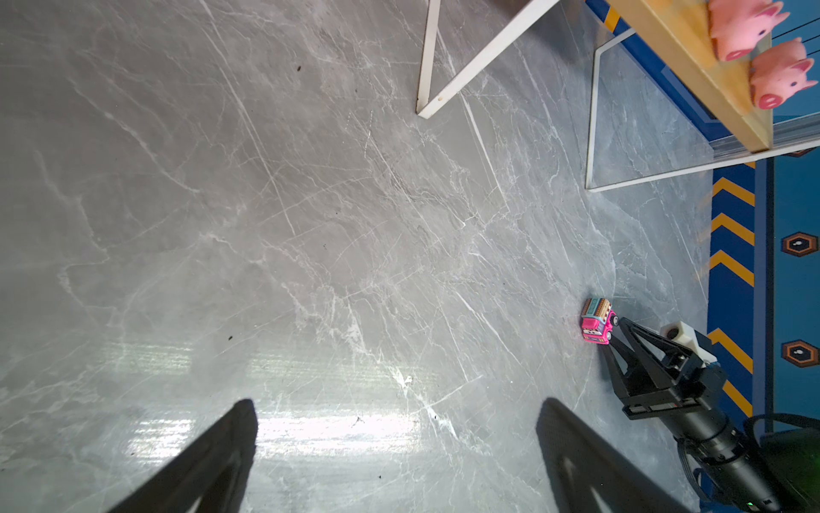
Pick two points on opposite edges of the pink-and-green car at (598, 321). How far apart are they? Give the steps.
Physical span ≈ 5.8 cm
Endpoints: (593, 342), (604, 298)
Apparent span = √((604 − 593)² + (342 − 298)²) = 45 px
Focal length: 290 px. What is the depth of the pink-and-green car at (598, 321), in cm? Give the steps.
Depth = focal length × physical span ÷ apparent span = 290 × 5.8 ÷ 45 = 37.4 cm
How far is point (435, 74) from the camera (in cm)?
29.0
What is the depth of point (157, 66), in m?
0.186
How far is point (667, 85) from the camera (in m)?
0.565
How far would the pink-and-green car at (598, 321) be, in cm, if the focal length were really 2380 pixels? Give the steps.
Depth = focal length × physical span ÷ apparent span = 2380 × 5.8 ÷ 45 = 306.8 cm
